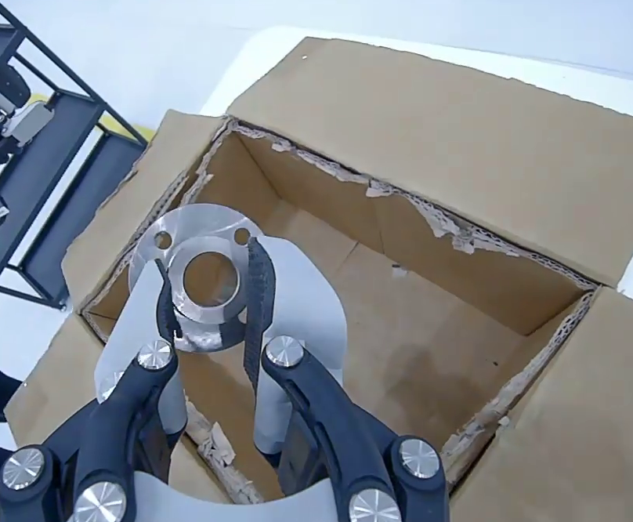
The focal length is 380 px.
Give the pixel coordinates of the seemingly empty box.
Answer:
(320,197)

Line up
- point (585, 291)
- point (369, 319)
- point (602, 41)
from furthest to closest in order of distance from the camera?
1. point (602, 41)
2. point (369, 319)
3. point (585, 291)

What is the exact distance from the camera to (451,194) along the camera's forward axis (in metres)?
0.256

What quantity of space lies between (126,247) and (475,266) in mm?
298

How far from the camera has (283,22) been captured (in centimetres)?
157.8

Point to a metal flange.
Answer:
(193, 226)

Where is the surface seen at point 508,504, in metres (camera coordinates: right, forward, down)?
(0.096, 0.201, 0.123)

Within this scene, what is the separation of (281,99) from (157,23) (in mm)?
2057

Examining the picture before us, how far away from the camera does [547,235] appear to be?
23.4cm

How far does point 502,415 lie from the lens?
22.2 cm

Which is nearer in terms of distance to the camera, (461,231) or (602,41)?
(461,231)

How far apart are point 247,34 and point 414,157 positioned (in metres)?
1.683

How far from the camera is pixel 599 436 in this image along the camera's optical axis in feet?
0.656

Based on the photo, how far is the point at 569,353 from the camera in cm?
21.4

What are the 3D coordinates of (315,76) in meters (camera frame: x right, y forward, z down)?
(-0.004, 0.331, -0.161)

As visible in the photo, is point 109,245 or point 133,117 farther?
point 133,117

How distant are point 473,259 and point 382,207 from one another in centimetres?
7.6

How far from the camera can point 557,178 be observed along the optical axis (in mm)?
246

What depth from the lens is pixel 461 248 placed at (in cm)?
27.6
